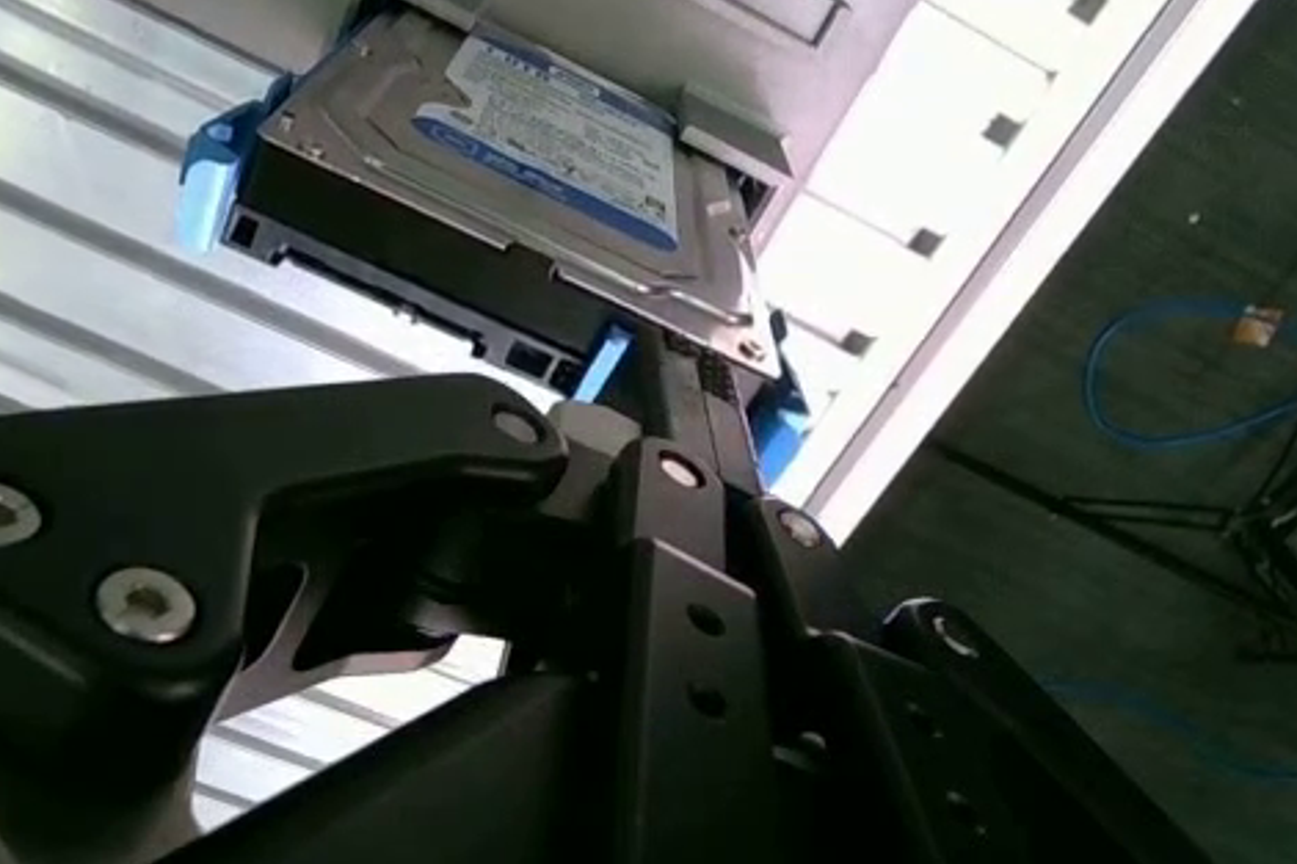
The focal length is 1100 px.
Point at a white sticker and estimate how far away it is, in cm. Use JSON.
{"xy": [547, 125], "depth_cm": 24.8}
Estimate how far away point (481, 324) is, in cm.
19.7
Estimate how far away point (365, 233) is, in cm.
18.8
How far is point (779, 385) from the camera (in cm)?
20.4
